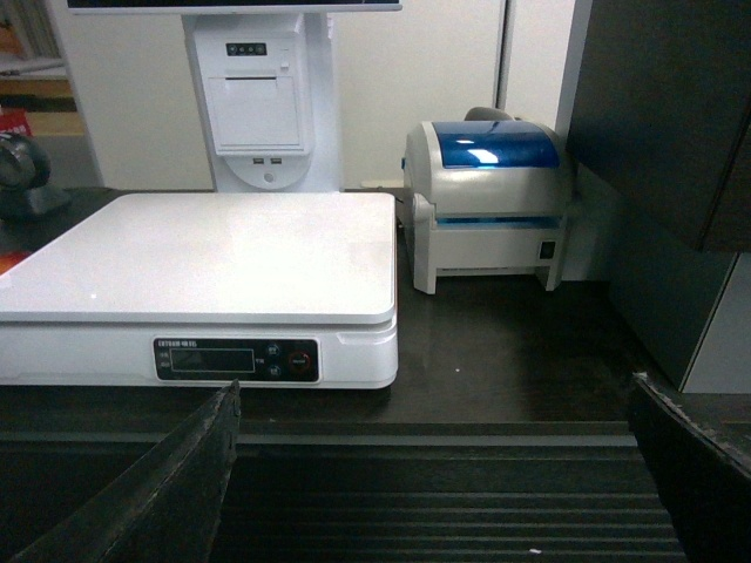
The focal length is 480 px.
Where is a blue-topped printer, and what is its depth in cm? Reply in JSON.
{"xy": [488, 184], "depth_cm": 49.0}
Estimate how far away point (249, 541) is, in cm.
43.6
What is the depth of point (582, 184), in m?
0.505
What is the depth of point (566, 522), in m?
0.428
